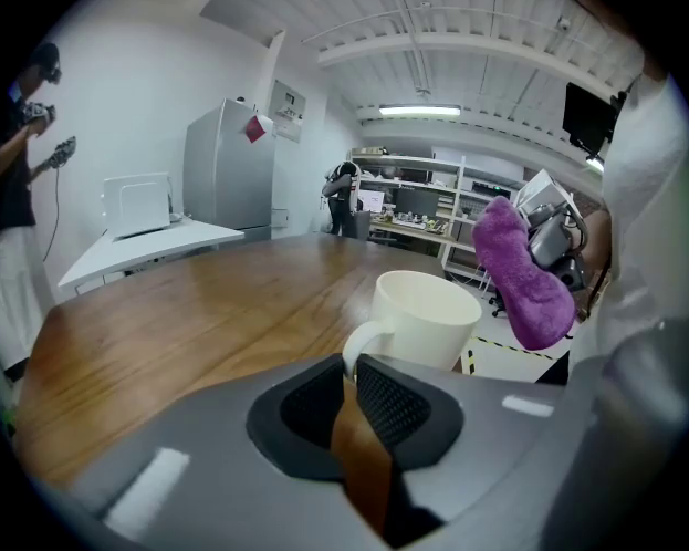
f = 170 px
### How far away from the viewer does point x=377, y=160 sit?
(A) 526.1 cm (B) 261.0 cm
B

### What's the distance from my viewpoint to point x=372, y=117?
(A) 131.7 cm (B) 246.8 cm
B

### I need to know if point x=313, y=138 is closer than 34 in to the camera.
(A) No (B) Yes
A

